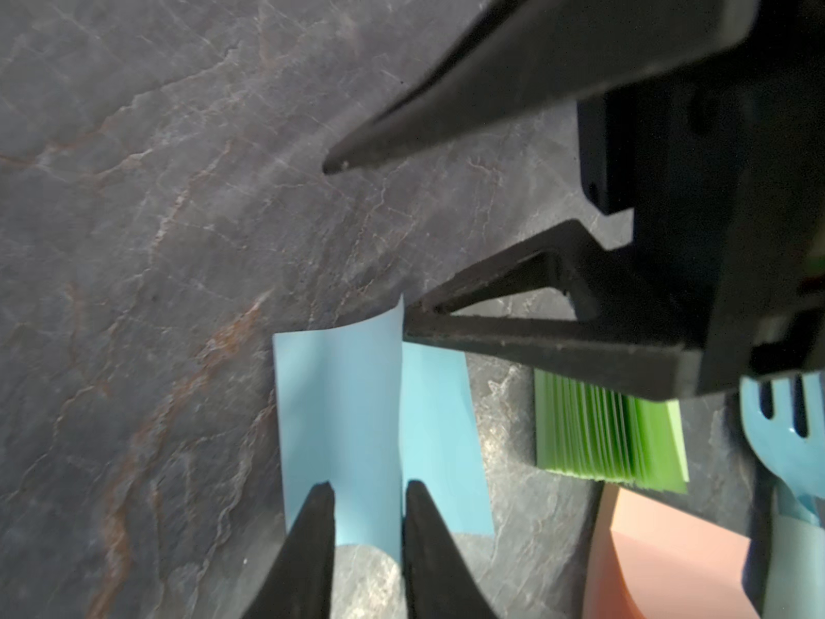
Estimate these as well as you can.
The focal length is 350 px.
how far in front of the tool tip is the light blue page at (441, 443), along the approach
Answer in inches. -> 1.9in
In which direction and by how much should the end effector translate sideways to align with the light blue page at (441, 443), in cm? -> right 3.5cm
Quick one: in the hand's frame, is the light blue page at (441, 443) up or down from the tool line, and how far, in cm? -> down 3.1cm
